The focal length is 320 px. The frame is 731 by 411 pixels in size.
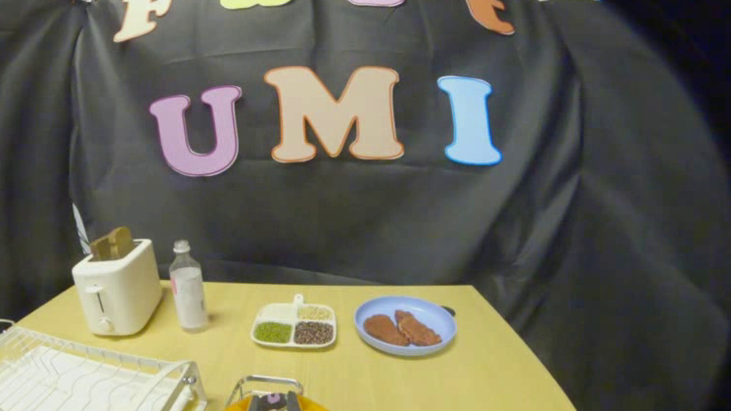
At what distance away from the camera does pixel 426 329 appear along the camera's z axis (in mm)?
584

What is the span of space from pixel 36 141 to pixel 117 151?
1.078 ft

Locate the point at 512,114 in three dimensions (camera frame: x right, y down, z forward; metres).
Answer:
(0.494, -0.362, 0.928)

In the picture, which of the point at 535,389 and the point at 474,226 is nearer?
the point at 535,389

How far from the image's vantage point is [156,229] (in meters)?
0.88

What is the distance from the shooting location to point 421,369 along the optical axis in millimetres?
474

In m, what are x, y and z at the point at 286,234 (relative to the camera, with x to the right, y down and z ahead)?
(-0.232, 0.095, 0.918)

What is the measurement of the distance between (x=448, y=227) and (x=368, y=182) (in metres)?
0.28

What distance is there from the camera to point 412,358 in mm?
506

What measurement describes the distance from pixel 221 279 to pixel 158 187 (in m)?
0.41

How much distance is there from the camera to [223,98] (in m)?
0.85

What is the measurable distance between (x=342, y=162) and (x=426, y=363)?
24.95 inches

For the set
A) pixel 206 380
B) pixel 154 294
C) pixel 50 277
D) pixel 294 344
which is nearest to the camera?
pixel 206 380

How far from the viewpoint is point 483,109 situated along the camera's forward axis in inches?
36.31

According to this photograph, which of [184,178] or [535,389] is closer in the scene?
[535,389]

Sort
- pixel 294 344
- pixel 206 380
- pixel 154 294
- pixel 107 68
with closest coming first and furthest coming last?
pixel 206 380 → pixel 294 344 → pixel 154 294 → pixel 107 68

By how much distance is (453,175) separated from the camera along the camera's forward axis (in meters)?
0.93

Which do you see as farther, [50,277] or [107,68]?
[107,68]

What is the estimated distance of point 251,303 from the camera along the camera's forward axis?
66.4 cm

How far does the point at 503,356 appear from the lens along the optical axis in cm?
51.9

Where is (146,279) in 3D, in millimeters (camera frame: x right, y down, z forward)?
(-466, 166, 552)

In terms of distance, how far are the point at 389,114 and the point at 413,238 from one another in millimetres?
413

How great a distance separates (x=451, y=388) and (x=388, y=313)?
0.26 metres
